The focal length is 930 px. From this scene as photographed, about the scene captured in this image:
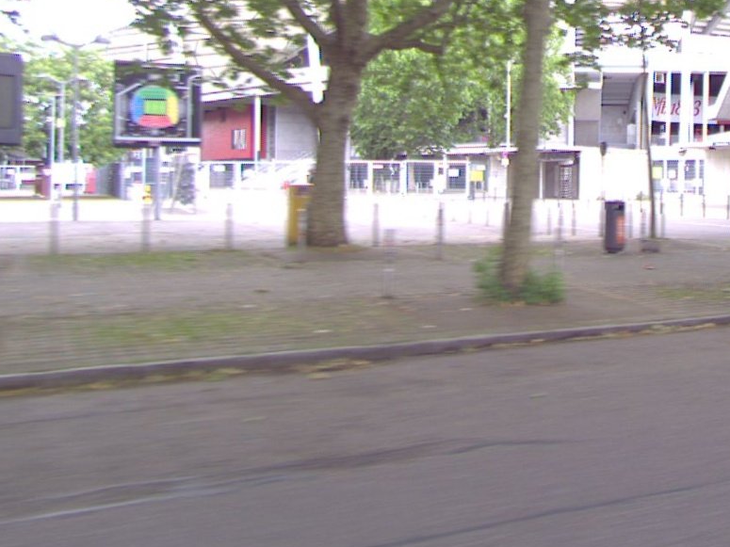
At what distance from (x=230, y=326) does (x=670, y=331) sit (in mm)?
4715

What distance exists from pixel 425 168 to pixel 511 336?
54.1m

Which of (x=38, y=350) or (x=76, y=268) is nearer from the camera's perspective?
(x=38, y=350)

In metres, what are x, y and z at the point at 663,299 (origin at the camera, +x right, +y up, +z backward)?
(3.86, -0.37, -11.69)

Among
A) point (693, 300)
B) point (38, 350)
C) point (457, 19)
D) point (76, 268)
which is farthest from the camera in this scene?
point (457, 19)

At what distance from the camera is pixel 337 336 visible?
32.0 feet

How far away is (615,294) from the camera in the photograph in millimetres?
12046

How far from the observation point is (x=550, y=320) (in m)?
10.4

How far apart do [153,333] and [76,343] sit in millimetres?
676

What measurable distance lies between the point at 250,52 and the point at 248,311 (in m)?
8.81

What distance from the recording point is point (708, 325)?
10.2m

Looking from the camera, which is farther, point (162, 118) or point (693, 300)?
point (162, 118)

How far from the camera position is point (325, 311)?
1124cm

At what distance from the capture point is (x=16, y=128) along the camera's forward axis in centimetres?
3248

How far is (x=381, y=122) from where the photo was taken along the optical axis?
2960 inches

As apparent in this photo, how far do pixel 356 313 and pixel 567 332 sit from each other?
244 centimetres

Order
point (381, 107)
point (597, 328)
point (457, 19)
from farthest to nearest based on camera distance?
point (381, 107), point (457, 19), point (597, 328)

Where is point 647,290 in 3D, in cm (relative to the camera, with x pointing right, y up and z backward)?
(387, -26, -1244)

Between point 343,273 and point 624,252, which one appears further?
point 624,252

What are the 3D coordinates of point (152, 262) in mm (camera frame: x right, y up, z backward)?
(-3368, 223, -16353)

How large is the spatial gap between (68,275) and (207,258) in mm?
2583

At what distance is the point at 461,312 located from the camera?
10949 mm

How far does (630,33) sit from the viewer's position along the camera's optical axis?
23.3m
